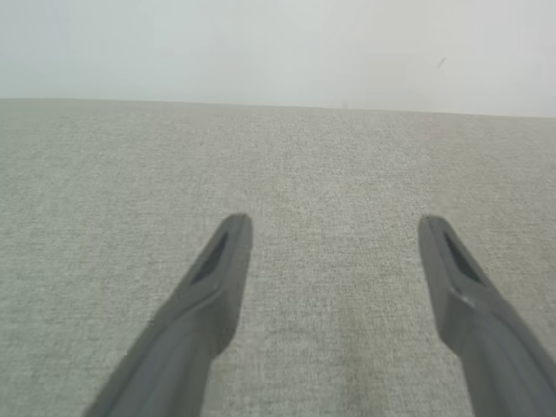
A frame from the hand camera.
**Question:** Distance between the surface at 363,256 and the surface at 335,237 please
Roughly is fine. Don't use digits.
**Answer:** two centimetres

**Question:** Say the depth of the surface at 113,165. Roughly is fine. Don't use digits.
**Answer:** twenty-six centimetres

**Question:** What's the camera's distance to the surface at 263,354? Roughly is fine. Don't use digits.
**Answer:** fifteen centimetres

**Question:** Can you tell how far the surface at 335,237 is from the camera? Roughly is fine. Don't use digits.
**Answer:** twenty centimetres

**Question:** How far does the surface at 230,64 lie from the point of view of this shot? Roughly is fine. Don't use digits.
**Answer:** fifty-two centimetres

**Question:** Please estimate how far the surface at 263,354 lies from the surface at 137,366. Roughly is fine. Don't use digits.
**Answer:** nine centimetres

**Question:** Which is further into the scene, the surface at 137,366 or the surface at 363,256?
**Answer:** the surface at 363,256

